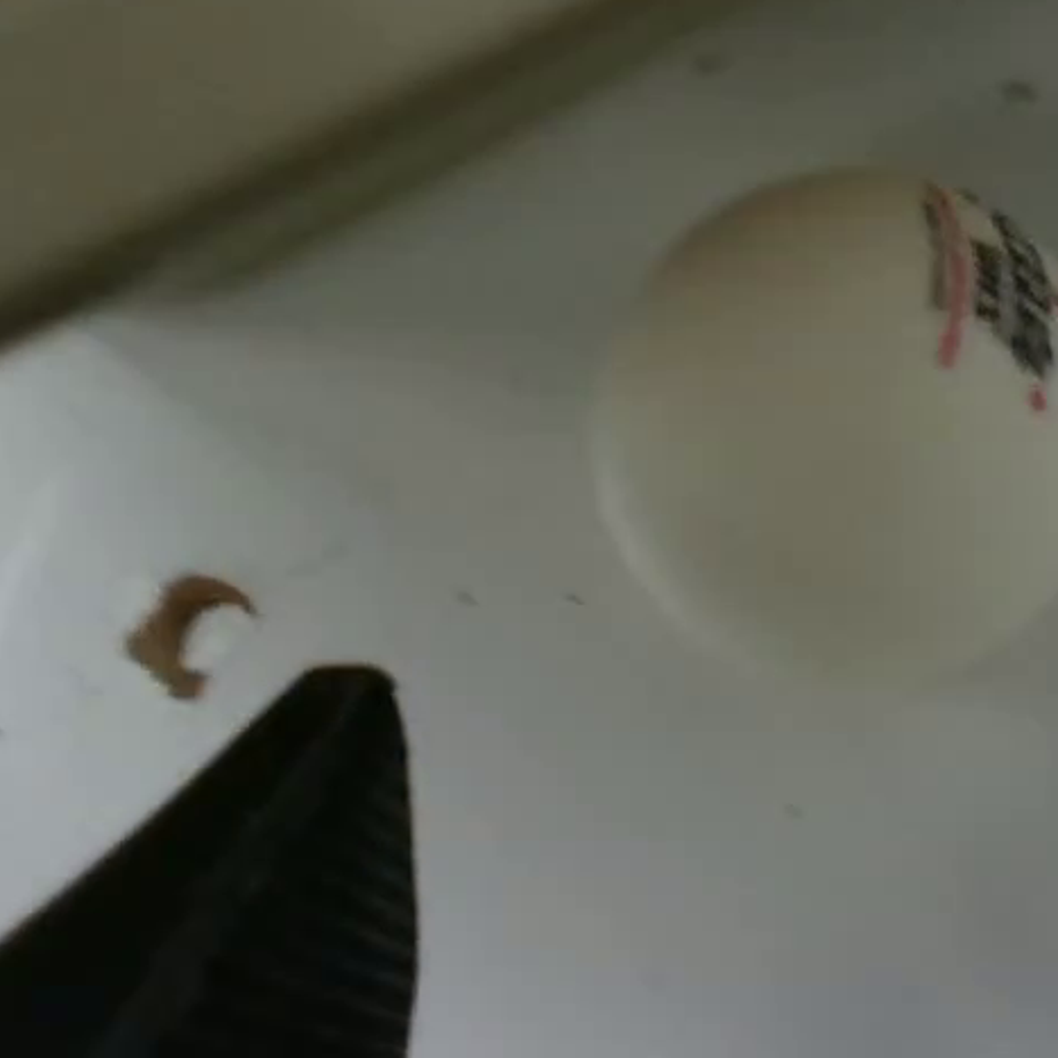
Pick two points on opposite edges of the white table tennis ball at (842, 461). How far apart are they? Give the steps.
Real size ≈ 3.6 cm
Opposite edges: (743, 661), (973, 201)
Size in pixels = √((973 - 743)² + (661 - 201)²) = 514 px
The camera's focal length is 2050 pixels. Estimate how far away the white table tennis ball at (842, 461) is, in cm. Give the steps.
Depth = focal length · real size / size in pixels = 2050 · 3.6 / 514 = 14.4 cm
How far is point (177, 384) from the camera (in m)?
0.170
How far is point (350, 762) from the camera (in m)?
0.101
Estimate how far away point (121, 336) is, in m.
0.171
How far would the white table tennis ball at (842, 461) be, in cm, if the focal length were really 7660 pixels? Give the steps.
Depth = focal length · real size / size in pixels = 7660 · 3.6 / 514 = 53.6 cm
